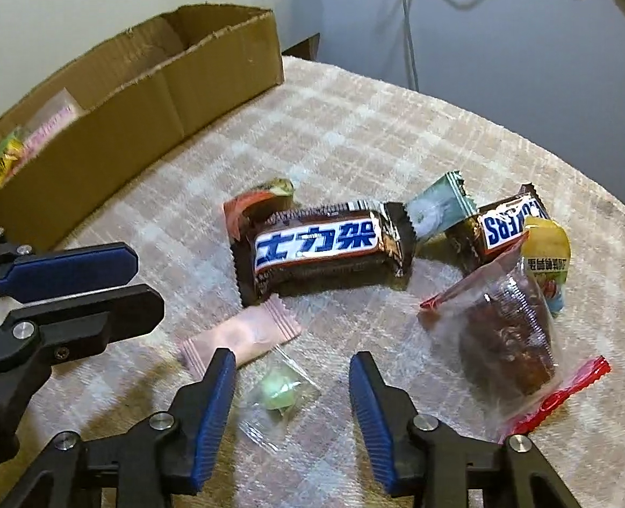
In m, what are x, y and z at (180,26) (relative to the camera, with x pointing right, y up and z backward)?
(-0.136, 0.251, -0.275)

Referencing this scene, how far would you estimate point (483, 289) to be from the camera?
0.363 ft

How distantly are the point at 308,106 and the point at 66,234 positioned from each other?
18.8 centimetres

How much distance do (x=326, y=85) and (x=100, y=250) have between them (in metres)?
0.206

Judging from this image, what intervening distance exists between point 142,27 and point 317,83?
0.206m

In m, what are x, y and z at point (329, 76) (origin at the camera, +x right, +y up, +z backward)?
(0.016, 0.147, -0.247)

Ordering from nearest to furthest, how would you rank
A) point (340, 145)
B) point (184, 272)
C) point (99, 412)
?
point (99, 412) → point (184, 272) → point (340, 145)

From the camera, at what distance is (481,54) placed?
461 mm

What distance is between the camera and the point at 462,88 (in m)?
0.539

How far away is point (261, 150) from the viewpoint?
0.198 m

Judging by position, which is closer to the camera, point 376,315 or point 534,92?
point 376,315

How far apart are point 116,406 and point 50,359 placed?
0.199 ft

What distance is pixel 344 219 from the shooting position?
14.1 cm

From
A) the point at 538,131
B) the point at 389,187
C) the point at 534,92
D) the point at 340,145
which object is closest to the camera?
the point at 389,187

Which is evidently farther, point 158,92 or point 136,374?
point 158,92

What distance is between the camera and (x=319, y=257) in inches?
5.22

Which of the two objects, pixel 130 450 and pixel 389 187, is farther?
pixel 389 187

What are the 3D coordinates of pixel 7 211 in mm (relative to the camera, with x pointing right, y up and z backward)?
(-169, 28, -125)

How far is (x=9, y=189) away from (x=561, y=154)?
2.483 feet

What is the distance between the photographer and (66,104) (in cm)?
18.9

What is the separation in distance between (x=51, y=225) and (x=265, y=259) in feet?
0.476

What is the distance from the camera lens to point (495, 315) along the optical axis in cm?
10.5

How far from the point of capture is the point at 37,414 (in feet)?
0.356
